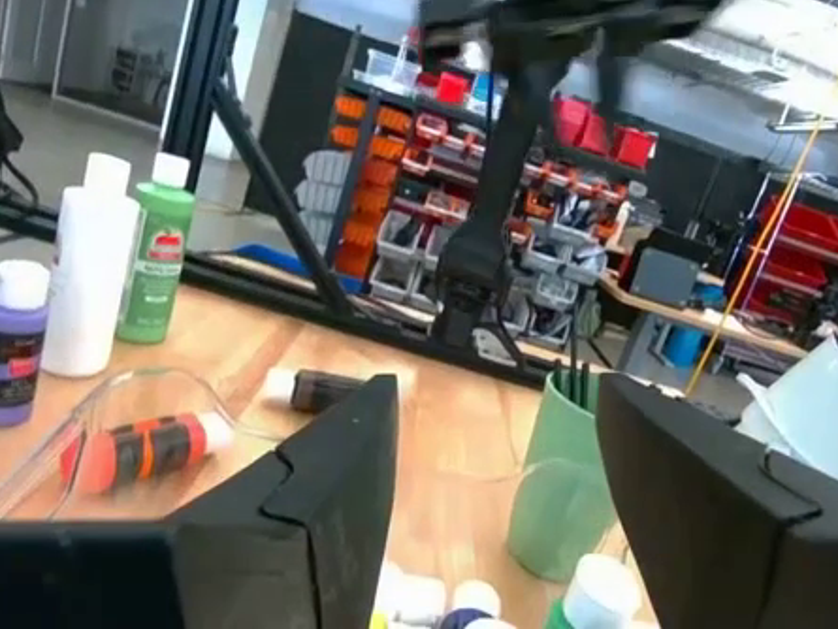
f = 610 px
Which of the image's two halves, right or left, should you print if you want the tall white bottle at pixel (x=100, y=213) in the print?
Left.
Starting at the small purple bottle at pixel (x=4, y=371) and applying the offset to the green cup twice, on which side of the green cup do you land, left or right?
Right.
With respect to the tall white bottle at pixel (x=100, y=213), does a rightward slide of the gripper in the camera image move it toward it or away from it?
Away from it.
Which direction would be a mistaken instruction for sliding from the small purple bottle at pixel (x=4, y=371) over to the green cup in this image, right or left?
Left.
